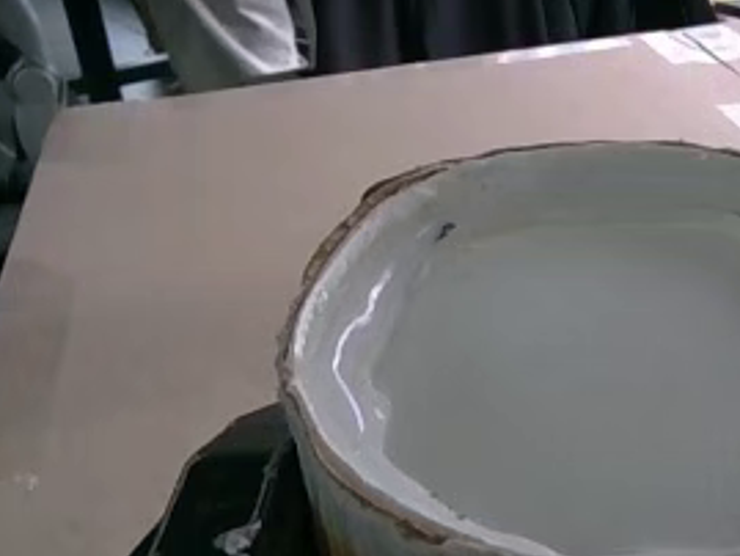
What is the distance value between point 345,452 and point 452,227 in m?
0.028

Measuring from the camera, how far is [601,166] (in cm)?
9.8

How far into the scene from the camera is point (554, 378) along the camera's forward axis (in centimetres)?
8.1

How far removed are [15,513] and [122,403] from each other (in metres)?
0.058

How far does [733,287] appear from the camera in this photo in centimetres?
8.7

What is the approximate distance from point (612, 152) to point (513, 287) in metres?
0.019

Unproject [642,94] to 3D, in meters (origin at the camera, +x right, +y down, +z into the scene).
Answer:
(0.156, -0.105, 0.606)

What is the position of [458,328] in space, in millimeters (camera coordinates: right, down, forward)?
(7, 4, 86)

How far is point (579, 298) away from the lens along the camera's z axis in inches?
3.47

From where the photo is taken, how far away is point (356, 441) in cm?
7.4

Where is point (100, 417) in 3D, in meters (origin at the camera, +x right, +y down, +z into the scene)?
(-0.091, 0.048, 0.384)

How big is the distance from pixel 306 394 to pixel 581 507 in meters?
0.020

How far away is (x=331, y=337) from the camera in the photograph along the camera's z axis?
8.2cm

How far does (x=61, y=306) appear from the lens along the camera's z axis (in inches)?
18.03

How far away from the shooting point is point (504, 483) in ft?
0.237

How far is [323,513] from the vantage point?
0.074 meters
